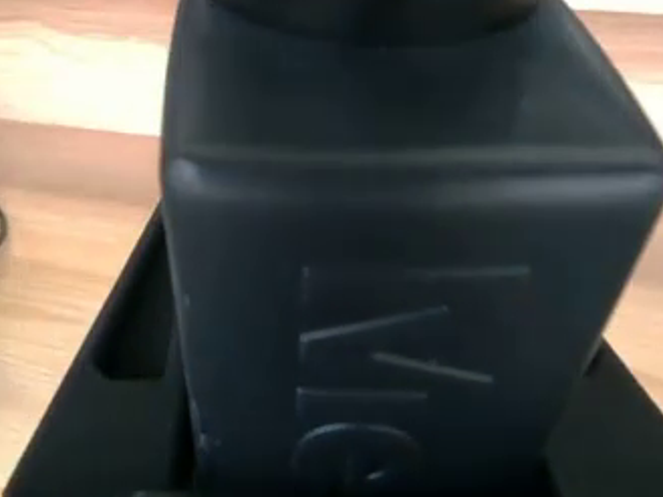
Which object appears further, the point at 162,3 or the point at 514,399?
the point at 162,3

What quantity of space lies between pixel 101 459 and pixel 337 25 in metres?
0.050

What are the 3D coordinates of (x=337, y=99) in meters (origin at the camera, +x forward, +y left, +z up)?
(0.051, 0.000, 0.012)

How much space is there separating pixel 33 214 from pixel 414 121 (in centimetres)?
47.3

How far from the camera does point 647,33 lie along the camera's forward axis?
0.455 m

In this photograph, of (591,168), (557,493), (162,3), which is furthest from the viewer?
(162,3)

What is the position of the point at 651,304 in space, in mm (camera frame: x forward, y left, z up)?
(404, -185, -32)

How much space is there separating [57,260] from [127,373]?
0.370 m

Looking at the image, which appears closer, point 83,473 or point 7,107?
point 83,473

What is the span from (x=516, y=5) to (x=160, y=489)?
0.057 meters

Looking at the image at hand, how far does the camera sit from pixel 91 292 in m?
0.391

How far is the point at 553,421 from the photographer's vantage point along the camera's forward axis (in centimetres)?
6.8

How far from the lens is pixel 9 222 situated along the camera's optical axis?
457 mm

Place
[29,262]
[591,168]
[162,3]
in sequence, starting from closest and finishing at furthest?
[591,168], [29,262], [162,3]

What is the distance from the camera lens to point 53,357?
341 mm

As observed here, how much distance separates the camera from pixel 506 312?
0.056 meters

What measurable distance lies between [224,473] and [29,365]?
305 millimetres

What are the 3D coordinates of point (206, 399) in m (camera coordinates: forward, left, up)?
(0.062, 0.012, -0.014)

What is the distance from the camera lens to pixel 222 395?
6.1 cm

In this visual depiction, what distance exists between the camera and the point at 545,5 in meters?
0.064

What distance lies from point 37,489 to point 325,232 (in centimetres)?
4.3

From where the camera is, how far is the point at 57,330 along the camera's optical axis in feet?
1.177

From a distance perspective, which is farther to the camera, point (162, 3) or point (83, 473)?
point (162, 3)
